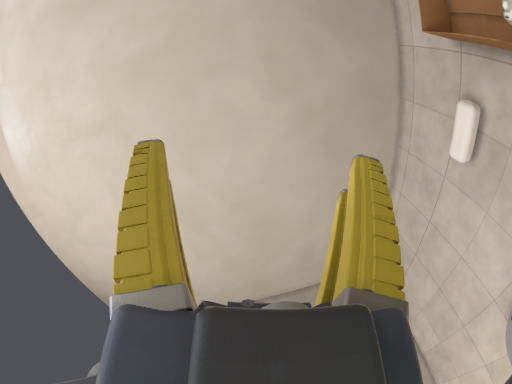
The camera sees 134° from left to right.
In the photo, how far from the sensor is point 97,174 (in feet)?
3.103

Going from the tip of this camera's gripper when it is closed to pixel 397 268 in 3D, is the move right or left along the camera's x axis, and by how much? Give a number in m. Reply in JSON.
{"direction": "right", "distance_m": 0.050}

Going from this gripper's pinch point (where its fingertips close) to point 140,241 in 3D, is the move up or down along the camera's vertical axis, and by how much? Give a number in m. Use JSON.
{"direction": "down", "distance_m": 0.031}

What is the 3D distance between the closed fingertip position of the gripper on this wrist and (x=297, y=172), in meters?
1.015

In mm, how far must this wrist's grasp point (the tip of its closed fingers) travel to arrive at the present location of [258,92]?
846

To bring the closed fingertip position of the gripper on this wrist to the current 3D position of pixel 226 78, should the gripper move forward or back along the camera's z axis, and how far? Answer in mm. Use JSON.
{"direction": "forward", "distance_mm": 683}

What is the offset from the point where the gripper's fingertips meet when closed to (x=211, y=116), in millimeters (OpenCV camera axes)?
(-197, -317, 763)

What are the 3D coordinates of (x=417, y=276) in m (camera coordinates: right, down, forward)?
(1.085, 0.568, 1.117)

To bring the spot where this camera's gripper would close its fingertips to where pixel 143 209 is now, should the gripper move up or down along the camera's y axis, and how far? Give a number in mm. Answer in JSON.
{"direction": "down", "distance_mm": 21}

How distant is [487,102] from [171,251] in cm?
104.2

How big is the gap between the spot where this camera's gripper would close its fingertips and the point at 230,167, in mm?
928

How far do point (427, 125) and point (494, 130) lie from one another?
40.4 cm

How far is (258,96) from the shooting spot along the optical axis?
35.14 inches

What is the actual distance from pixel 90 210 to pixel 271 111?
1166 mm

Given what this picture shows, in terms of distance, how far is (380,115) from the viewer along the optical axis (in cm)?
101.4

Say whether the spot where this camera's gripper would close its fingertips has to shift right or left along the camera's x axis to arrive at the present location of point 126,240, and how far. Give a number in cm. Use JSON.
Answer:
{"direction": "left", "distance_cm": 4.8}

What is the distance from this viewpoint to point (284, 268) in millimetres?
1573

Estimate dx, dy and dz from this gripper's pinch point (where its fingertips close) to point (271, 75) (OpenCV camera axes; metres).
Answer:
(0.064, -0.486, 0.702)

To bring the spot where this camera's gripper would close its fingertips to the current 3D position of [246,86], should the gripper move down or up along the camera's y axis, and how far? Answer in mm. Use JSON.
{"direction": "up", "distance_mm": 436}

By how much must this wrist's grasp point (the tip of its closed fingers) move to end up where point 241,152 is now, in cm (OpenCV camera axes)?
(-7.1, -17.3, 88.0)
